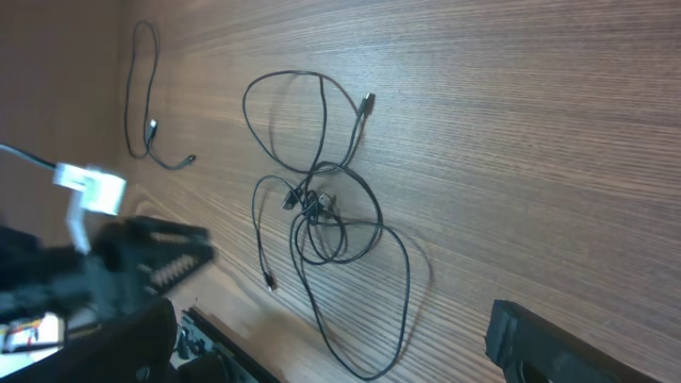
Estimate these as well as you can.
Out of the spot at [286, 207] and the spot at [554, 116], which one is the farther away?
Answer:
The spot at [286, 207].
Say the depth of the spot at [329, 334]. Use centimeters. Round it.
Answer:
About 43 centimeters.
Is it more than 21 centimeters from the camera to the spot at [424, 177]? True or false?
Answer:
True.
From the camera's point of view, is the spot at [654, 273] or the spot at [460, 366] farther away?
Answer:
The spot at [460, 366].
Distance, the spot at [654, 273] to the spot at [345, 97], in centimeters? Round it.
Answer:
About 31 centimeters.
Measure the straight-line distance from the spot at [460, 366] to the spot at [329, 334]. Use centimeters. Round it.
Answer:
About 16 centimeters.
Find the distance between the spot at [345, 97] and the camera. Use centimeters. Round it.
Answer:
About 40 centimeters.
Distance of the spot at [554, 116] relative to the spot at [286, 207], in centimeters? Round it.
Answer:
About 32 centimeters.
